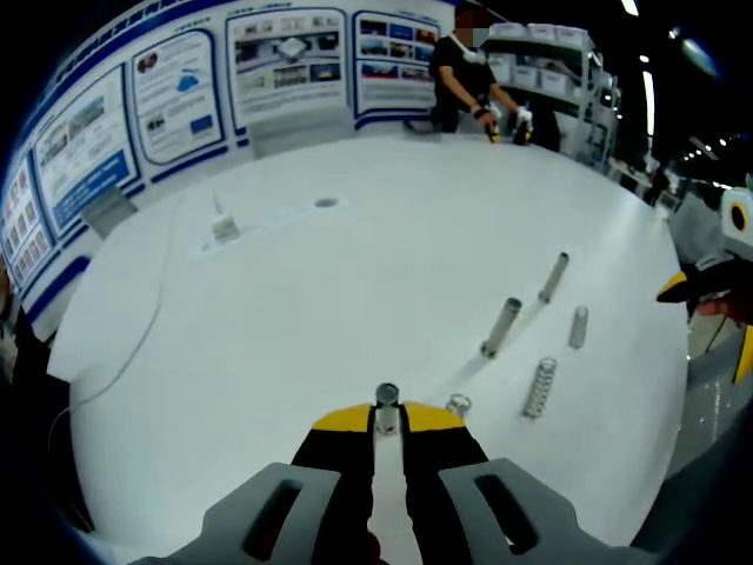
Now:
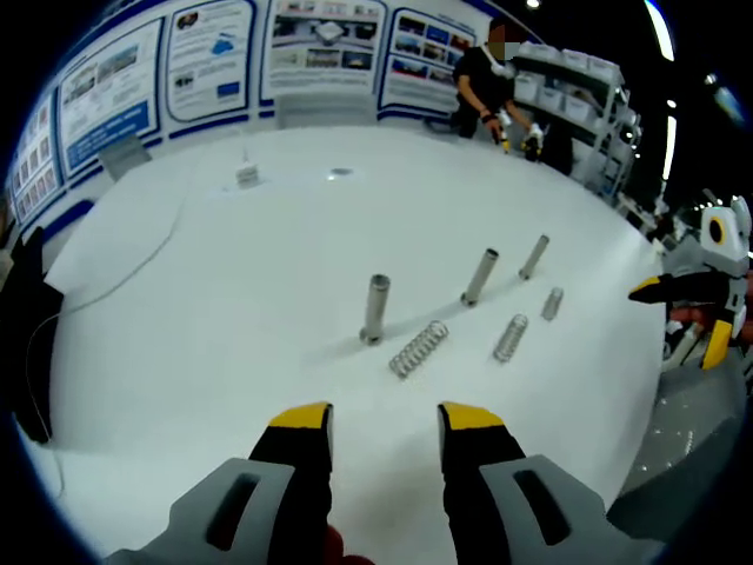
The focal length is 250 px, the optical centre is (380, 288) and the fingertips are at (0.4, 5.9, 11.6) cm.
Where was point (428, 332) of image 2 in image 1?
[451, 407]
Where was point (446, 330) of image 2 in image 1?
[469, 401]
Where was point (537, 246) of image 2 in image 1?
[556, 266]
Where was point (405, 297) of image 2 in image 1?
[418, 363]
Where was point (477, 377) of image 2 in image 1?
[506, 441]
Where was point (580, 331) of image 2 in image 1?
[611, 349]
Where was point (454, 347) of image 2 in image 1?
[479, 413]
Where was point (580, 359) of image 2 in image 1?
[613, 384]
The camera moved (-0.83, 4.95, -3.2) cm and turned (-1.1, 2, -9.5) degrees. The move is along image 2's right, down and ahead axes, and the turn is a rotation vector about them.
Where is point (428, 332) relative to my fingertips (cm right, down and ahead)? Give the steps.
Match in image 1: (451, 407)
Lens distortion: too large to triangulate
Depth by eye ≈ 18.7 cm
Right of the camera ≈ 3.7 cm
Down from the camera ≈ 3.4 cm
Offset = (right, down, depth) - fingertips = (3.7, 3.4, 18.7) - (0.4, 5.9, 11.6) = (3.3, -2.5, 7.1) cm
Between the fingers? no
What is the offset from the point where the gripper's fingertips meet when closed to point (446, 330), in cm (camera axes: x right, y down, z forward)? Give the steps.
Match in image 1: (469, 401)
Lens distortion: too large to triangulate
Depth by eye ≈ 18.5 cm
Right of the camera = (x - centre x) · depth / focal length = (446 - 380) · 18.5 / 250 = 4.9 cm
Down from the camera = (y - centre y) · depth / focal length = (330 - 288) · 18.5 / 250 = 3.1 cm
Offset = (right, down, depth) - fingertips = (4.9, 3.1, 18.5) - (0.4, 5.9, 11.6) = (4.5, -2.8, 6.9) cm
Between the fingers? no
